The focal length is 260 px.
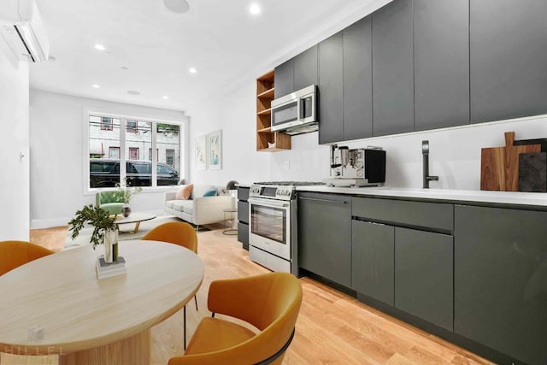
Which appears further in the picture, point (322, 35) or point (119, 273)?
point (322, 35)

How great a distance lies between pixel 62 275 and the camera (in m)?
1.09

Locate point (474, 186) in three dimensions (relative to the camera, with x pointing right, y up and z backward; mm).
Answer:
(1578, -34, -2021)

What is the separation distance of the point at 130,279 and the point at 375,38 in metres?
2.69

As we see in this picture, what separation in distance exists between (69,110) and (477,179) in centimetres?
728

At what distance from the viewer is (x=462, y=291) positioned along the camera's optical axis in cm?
160

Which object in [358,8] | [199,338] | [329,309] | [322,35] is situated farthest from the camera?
[322,35]

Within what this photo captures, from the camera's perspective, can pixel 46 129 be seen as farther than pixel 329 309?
Yes

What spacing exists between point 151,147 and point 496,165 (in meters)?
7.06

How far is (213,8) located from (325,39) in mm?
1264

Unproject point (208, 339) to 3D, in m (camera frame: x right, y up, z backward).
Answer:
(-0.27, -0.66, -1.08)

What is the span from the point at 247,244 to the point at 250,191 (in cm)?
87

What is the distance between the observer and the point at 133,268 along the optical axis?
1188 mm

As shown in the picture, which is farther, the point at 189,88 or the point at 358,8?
the point at 189,88

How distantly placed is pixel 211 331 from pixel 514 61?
2.35 m

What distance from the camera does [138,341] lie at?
3.57ft

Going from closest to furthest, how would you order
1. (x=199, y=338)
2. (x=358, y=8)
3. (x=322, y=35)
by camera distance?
1. (x=199, y=338)
2. (x=358, y=8)
3. (x=322, y=35)

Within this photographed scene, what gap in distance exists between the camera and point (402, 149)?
252 centimetres

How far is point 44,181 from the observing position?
213 inches

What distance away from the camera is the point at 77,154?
579cm

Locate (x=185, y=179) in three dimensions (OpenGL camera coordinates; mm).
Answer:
(-2449, 95, -7137)

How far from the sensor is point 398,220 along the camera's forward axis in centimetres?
191

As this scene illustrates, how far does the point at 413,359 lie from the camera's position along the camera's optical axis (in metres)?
1.56
